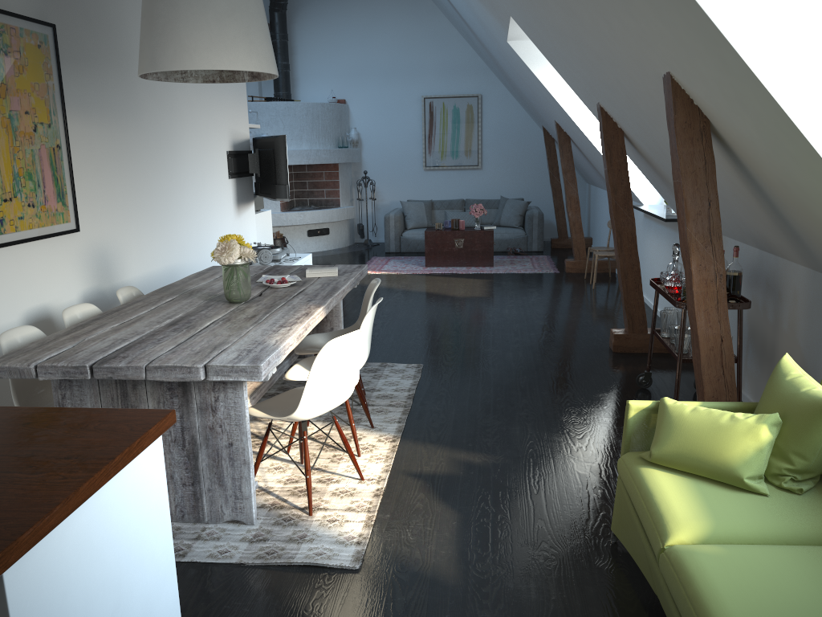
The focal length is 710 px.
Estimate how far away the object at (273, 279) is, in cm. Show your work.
Opposite edges: (257, 279), (293, 280)
True size: about 22.8 cm
Apparent size = sqrt((293 - 257)^2 + (280 - 279)^2) = 36 px
Distance = focal length * true size / apparent size = 710 * 22.8 / 36 = 449.7 cm
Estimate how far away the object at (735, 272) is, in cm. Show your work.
Opposite edges: (736, 245), (736, 298)
True size: about 29.1 cm
Apparent size = 298 - 245 = 53 px
Distance = focal length * true size / apparent size = 710 * 29.1 / 53 = 389.8 cm
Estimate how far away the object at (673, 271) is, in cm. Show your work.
Opposite edges: (676, 243), (672, 296)
True size: about 31.2 cm
Apparent size = sqrt((676 - 672)^2 + (296 - 243)^2) = 53 px
Distance = focal length * true size / apparent size = 710 * 31.2 / 53 = 418.0 cm
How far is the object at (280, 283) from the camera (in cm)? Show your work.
Opposite edges: (263, 283), (297, 280)
True size: about 20.7 cm
Apparent size = sqrt((297 - 263)^2 + (283 - 280)^2) = 34 px
Distance = focal length * true size / apparent size = 710 * 20.7 / 34 = 432.3 cm
